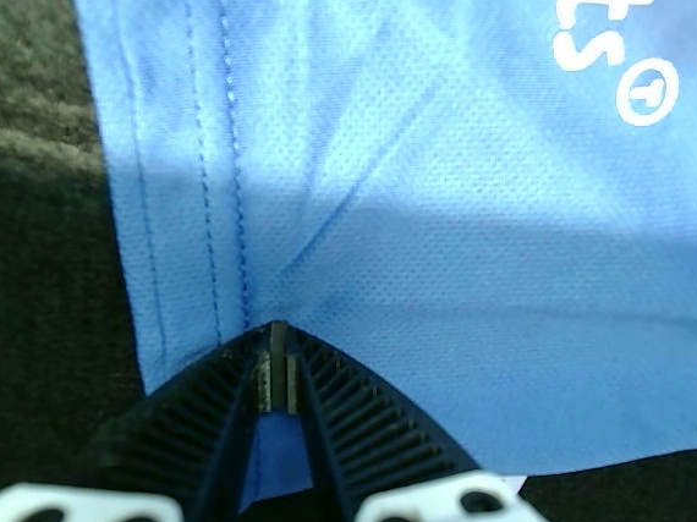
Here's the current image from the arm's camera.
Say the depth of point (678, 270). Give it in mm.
148
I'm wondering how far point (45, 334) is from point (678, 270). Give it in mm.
156
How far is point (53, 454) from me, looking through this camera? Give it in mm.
134
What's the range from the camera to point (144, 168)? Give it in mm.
109
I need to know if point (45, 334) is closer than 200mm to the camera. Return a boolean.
True
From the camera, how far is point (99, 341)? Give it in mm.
126
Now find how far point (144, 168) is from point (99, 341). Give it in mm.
44
